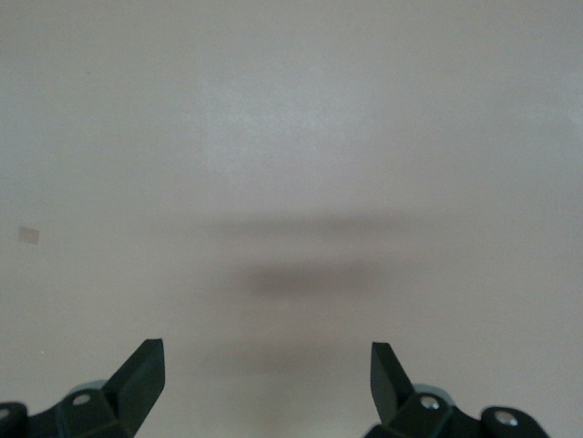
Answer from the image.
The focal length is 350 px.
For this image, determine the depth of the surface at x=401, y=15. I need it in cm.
Around 49.5 centimeters.
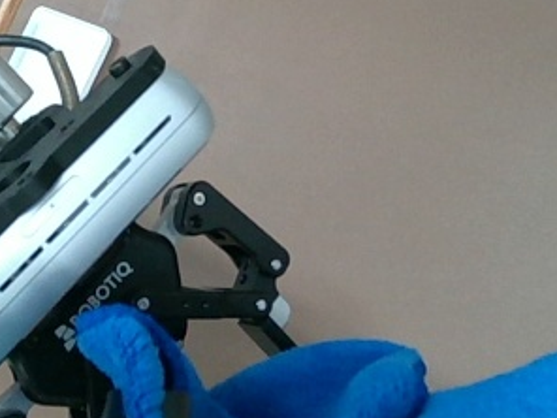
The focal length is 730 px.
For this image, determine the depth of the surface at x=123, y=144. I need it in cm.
Around 20.6 centimeters.
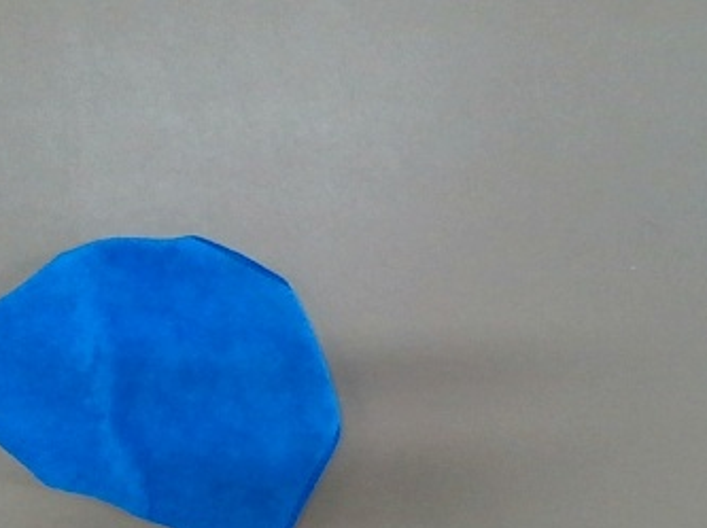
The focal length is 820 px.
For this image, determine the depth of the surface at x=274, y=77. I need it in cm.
Around 52.9 centimeters.
